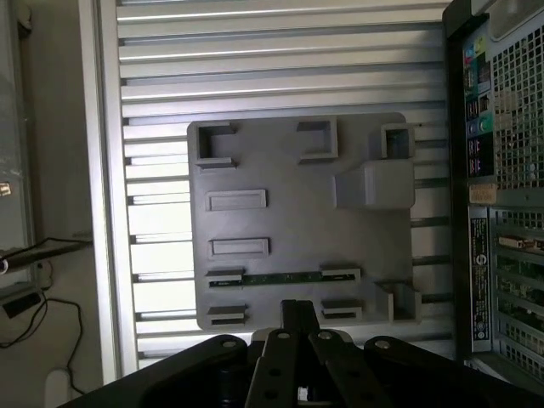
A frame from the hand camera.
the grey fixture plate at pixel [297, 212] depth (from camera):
13 inches.
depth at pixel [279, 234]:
13 inches.
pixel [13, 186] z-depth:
41 inches.
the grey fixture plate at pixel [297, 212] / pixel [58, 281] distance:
47 inches.
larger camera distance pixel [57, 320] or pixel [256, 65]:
Pixel [57, 320].
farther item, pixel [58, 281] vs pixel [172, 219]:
Pixel [58, 281].
